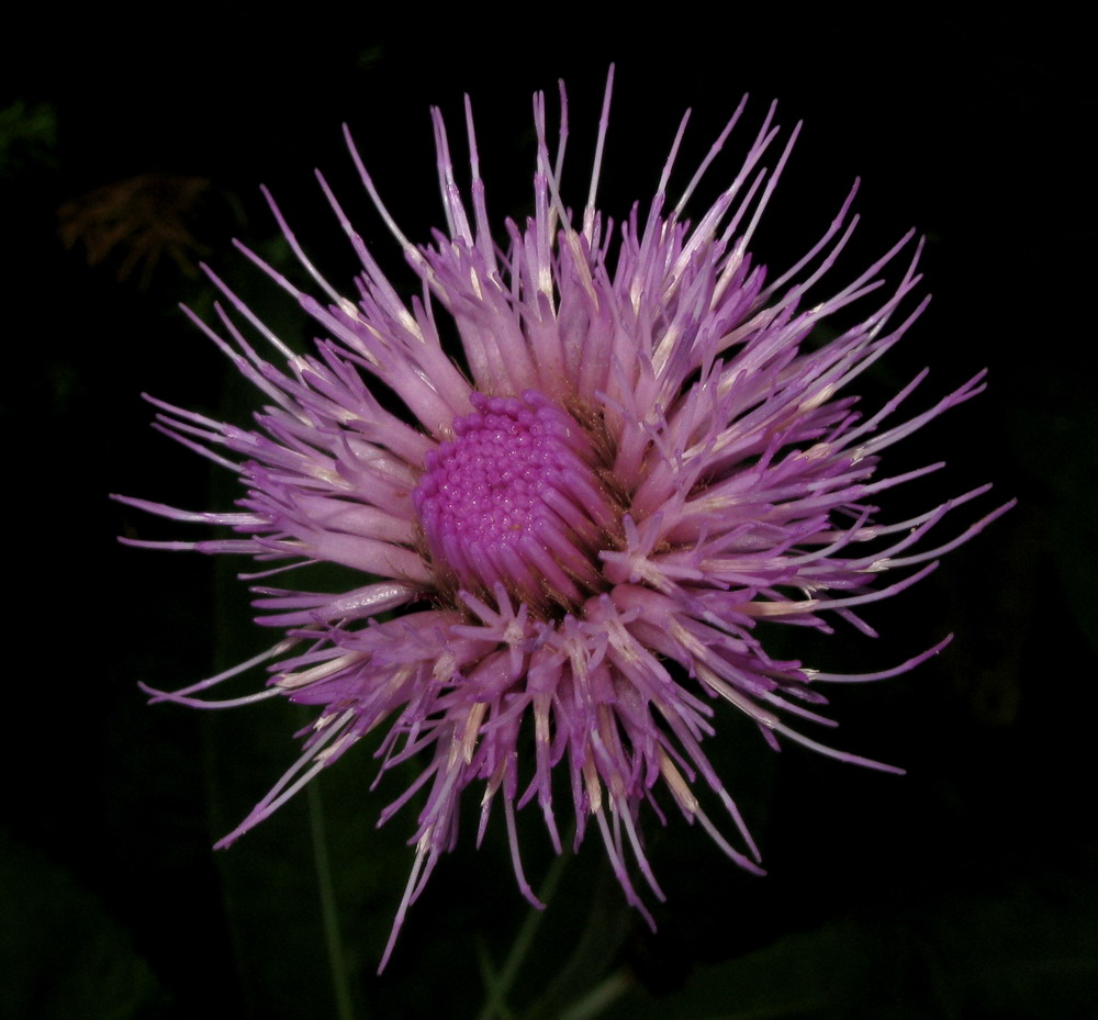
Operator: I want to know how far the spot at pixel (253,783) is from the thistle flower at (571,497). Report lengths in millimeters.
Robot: 31
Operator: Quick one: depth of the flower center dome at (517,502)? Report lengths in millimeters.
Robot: 68
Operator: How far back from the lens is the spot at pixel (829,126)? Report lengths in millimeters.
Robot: 88
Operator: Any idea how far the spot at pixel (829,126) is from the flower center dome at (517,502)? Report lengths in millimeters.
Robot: 36
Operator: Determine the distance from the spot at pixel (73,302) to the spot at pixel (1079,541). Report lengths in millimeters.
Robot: 61
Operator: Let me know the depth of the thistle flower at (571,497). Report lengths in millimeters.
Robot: 68
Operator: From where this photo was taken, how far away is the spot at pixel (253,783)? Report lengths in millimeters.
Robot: 87
